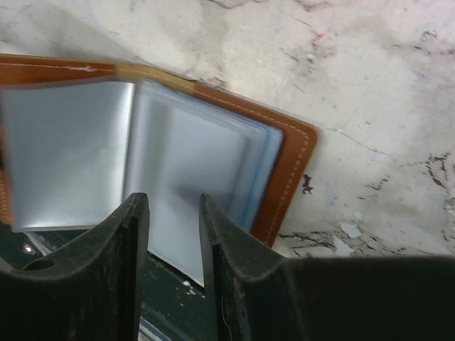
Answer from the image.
> how far in front of the tool tip is the wallet at (4,70), along the approach
Give it in cm. Format: JSON
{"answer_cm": 3.9}
> In which direction and by how much should the end effector translate sideways to align with the wallet at (4,70)? Give it in cm. Format: JSON Positive means right.
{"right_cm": -7.2}
